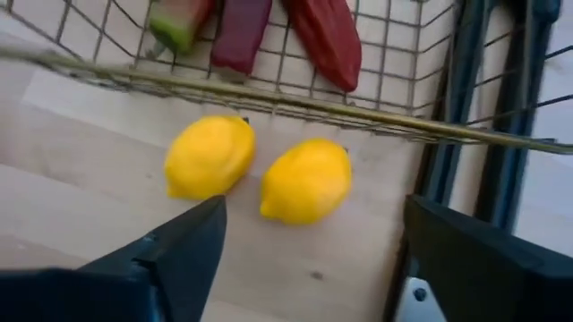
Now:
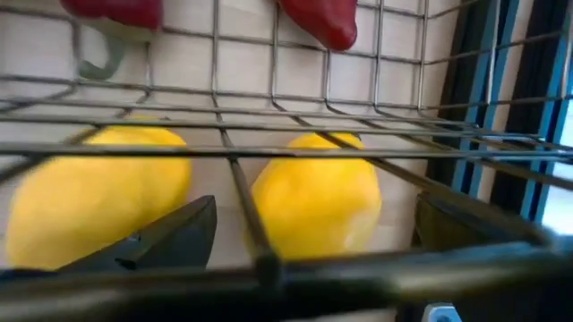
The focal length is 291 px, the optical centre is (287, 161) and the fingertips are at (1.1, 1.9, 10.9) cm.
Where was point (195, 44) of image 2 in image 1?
[266, 86]
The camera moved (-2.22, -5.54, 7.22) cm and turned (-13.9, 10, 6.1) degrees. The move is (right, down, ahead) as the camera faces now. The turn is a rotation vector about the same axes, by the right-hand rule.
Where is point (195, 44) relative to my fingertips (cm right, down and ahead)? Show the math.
Match in image 1: (266, 86)
Lens distortion: small
With the camera's turn undone = (266, 86) rotated by (13.9, -10, -6.1) degrees = (196, 6)
Shift in y = 6 - 44 = -38 px
Pixels from centre = 6 - 161 = -155 px
Depth = (focal length · move down - pixels from centre · move ahead) / shift = (291 · (-5.54) - (-155) · 7.22) / (-38) = (-1612.14 - (-1119.1)) / (-38) = -493.04 / (-38) = 13.0 cm
Right of the camera = (x - centre x) · depth / focal length = (195 - 287) · 13.0 / 291 = -4.1 cm
Down from the camera = (y - centre y) · depth / focal length = (44 - 161) · 13.0 / 291 = -5.2 cm
Offset = (right, down, depth) - fingertips = (-4.1, -5.2, 13.0) - (1.1, 1.9, 10.9) = (-5.2, -7.1, 2.1) cm
Between the fingers? no
